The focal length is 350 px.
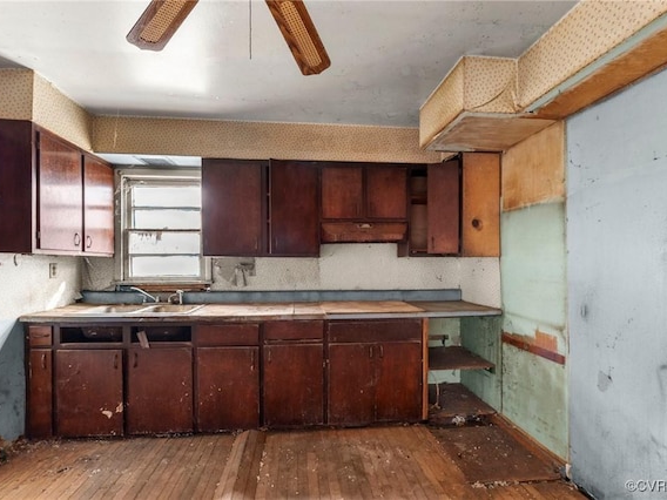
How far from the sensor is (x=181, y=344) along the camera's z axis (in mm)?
2567

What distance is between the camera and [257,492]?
1.97 metres

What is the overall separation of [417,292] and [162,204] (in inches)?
105

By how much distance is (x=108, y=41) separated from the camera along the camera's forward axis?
187cm

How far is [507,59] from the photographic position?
2.11 metres

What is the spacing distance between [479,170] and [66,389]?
3.67 m

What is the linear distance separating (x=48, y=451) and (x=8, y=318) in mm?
959

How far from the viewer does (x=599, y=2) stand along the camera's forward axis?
1563 millimetres

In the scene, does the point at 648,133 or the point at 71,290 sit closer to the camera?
the point at 648,133

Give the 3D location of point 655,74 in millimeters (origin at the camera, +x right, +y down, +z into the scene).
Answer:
(1482, -808, 1638)

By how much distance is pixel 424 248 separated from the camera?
321 centimetres

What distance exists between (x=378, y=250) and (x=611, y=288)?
189cm

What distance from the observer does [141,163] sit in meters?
3.19

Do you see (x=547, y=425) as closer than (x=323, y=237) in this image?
Yes

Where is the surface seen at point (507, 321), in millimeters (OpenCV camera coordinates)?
(1381, 564, 2789)

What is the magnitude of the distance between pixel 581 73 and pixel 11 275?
3647mm

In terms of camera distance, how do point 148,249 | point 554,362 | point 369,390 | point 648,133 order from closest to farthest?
point 648,133, point 554,362, point 369,390, point 148,249

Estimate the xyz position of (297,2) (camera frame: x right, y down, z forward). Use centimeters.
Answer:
(-11, -79, 110)

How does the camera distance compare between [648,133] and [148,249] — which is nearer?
[648,133]

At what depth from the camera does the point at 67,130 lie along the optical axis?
251 cm

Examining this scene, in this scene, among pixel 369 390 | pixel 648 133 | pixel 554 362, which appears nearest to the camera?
pixel 648 133

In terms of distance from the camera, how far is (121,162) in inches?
124

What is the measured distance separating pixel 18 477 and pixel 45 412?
18.2 inches
